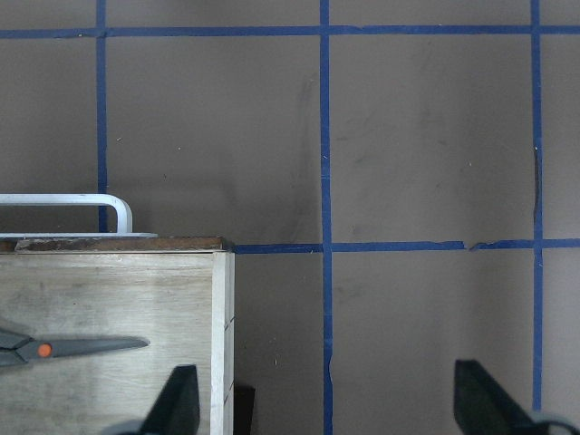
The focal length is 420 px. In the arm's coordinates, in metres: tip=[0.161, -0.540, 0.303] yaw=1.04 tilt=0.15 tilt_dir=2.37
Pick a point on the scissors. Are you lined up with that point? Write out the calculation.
Scissors: pixel (19, 349)
Spot straight below the gripper: (295, 282)
Error right in the picture ≈ -0.228 m
Error up in the picture ≈ -0.035 m
Picture right, in the arm's axes = (cos(yaw), sin(yaw)) = (cos(1.04), sin(1.04)) = (0.506, 0.862)
Picture up, in the arm's axes = (-sin(yaw), cos(yaw)) = (-0.862, 0.506)
Move = error right · picture right + error up · picture up = -0.228 · (0.506, 0.862) + (-0.035) · (-0.862, 0.506) = (-0.085, -0.214) m
New position = tip + move = (0.161, -0.540) + (-0.085, -0.214) = (0.076, -0.754) m
Distance to move = √((-0.085)² + (-0.214)²) = 0.230 m
Lined up (within 0.02 m)? 0.230 ≥ 0.02, so no
